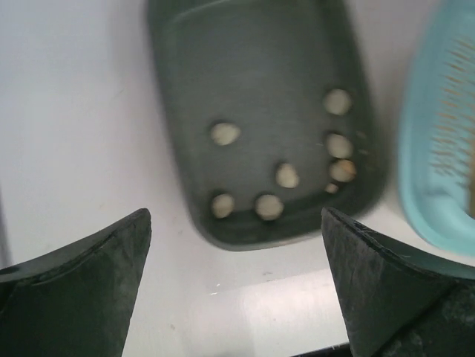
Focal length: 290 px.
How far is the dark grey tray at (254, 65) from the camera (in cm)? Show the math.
Actual size: about 25.8 cm
Edges: (170, 133), (365, 85)
Apparent size = sqrt((365 - 170)^2 + (133 - 85)^2) = 201 px
Distance from the camera = focal length * actual size / apparent size = 290 * 25.8 / 201 = 37.2 cm
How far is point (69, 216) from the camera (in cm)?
38.9
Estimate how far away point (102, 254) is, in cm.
9.6
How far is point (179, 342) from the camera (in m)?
0.397
